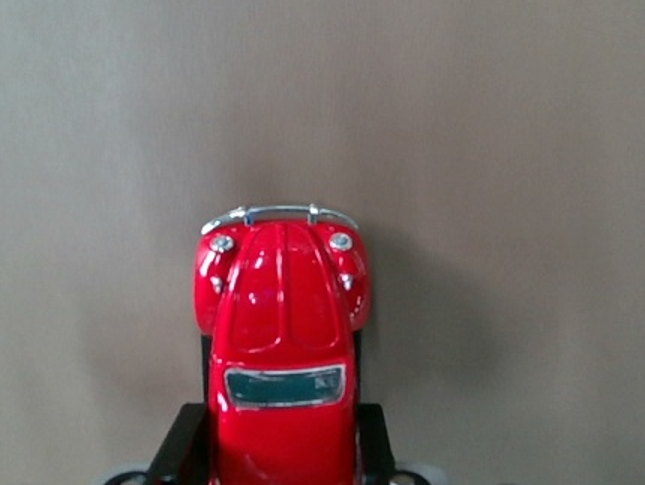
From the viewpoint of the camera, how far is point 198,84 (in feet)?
0.478

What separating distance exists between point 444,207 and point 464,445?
0.231ft

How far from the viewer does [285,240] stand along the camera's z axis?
0.138m

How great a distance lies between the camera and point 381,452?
13.4 cm

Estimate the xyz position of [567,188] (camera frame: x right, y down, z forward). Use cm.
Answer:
(6.8, -1.5, 16.0)

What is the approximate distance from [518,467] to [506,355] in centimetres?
3.6

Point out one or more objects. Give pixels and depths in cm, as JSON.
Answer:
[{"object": "toy", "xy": [282, 329], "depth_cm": 13.7}]

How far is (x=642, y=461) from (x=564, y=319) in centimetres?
5.4

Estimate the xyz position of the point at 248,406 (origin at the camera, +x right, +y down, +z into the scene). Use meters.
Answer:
(-0.017, 0.038, 0.137)

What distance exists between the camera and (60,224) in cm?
14.9

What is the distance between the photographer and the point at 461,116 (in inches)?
6.06

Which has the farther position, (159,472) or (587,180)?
(587,180)

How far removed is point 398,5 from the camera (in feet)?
0.481

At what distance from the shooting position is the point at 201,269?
144 mm

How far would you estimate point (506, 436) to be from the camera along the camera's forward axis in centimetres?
17.3

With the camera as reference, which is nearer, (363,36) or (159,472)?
(159,472)

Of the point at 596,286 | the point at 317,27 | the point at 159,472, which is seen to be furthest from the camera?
the point at 596,286

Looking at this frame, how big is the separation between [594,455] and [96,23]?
185mm
